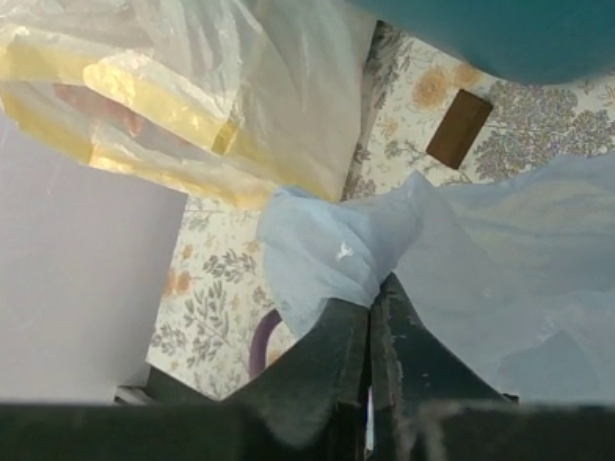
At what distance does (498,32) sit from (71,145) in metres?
0.51

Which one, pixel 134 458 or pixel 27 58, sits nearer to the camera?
pixel 134 458

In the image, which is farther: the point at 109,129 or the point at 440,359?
the point at 109,129

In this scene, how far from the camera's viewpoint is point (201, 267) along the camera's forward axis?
81.2cm

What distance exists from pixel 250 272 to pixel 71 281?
0.25 metres

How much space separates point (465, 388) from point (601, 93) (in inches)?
17.00

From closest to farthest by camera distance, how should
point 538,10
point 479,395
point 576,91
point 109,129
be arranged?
point 479,395 → point 538,10 → point 576,91 → point 109,129

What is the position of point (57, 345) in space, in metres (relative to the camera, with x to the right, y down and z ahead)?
(-0.293, 0.136, 0.841)

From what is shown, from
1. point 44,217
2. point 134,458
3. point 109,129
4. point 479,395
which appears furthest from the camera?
point 44,217

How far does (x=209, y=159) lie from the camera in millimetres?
736

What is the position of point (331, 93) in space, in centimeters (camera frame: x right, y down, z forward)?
(2.2, -11.9, 58.5)

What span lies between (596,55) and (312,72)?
0.24 meters

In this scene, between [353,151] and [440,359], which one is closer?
[440,359]

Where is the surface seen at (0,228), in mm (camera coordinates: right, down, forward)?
(-337, -4, 786)

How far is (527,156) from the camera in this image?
490mm

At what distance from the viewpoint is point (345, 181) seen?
62.2 cm

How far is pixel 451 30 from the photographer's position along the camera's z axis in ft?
1.25

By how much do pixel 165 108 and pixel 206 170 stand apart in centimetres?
20.3

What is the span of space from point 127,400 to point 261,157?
0.47 m

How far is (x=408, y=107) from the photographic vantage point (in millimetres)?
601

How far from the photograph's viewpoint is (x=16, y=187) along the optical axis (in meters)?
0.79

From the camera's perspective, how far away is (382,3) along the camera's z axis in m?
0.36

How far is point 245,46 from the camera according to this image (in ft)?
1.71
